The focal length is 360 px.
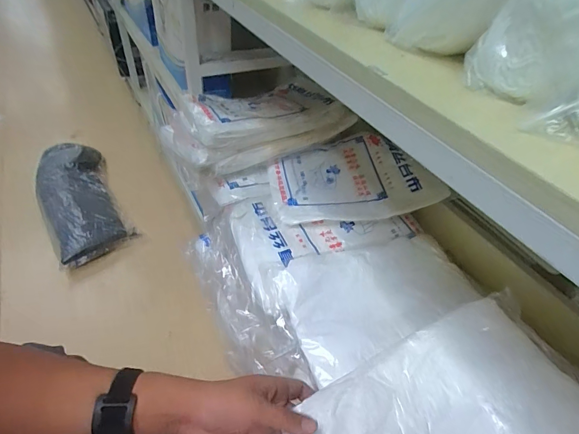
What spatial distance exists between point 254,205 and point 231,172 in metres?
0.10

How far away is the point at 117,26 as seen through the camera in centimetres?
169.0

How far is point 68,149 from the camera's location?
57.35 inches

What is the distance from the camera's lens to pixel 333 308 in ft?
1.74

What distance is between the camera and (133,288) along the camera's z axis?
1136 mm

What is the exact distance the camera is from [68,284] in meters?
1.15

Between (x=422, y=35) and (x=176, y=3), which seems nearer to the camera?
(x=422, y=35)

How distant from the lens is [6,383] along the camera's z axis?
1.082 feet

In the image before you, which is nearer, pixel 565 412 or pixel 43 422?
pixel 43 422

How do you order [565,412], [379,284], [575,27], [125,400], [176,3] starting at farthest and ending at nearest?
[176,3] > [379,284] > [565,412] > [125,400] > [575,27]

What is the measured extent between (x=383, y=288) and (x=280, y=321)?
171 mm

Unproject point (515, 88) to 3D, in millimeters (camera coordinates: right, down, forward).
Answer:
(164, -93, 256)

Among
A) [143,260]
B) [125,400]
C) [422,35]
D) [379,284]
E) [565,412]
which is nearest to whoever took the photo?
[422,35]

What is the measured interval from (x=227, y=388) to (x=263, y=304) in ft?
0.61

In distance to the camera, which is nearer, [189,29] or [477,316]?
[477,316]

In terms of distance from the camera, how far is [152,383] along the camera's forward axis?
36.5 cm

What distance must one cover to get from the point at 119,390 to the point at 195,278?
0.80 metres

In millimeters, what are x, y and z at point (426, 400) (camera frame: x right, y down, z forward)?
(156, 209, 403)

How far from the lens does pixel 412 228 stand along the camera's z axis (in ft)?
2.12

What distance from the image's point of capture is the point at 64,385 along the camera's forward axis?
34.3 cm

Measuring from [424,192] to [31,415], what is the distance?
1.997ft

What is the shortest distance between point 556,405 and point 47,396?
1.734ft

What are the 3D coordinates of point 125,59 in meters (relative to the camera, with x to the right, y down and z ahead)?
(-0.809, -0.776, 1.820)
